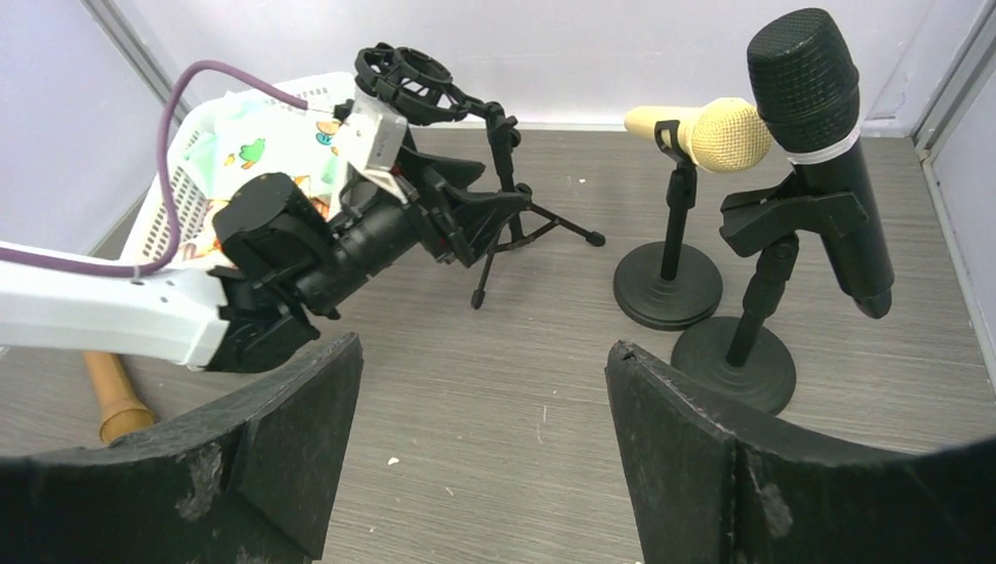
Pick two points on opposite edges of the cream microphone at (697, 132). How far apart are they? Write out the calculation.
True size: about 3.9 cm
Endpoints: (695, 110), (701, 168)
Size in the image = sqrt((701 - 695)^2 + (168 - 110)^2) = 58 px
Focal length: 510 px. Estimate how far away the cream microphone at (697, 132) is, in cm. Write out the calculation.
Distance from the camera = focal length * true size / size in the image = 510 * 3.9 / 58 = 34.3 cm
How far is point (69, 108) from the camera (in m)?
0.78
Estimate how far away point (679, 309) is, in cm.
51.6
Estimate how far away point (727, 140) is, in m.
0.32
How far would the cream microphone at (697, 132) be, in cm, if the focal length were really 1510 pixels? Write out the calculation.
Distance from the camera = focal length * true size / size in the image = 1510 * 3.9 / 58 = 101.5 cm
